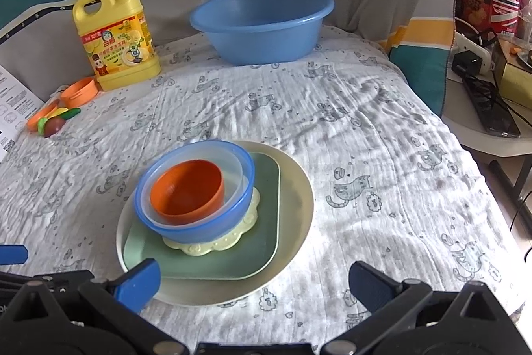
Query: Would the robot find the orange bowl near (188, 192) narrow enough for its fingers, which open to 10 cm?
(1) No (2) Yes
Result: 2
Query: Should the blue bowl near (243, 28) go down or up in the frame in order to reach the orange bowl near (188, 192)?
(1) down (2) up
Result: 1
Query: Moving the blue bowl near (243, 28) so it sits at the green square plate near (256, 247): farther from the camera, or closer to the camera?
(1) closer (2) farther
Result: 1
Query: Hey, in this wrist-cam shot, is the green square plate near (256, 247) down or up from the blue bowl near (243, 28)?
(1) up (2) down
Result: 2
